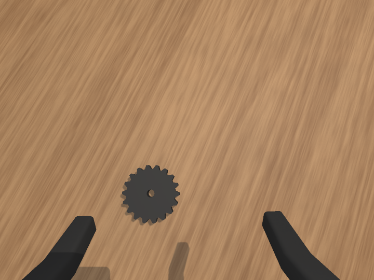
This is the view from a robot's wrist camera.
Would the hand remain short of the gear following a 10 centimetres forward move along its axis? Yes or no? No
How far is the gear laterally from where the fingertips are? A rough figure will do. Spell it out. Four centimetres to the left
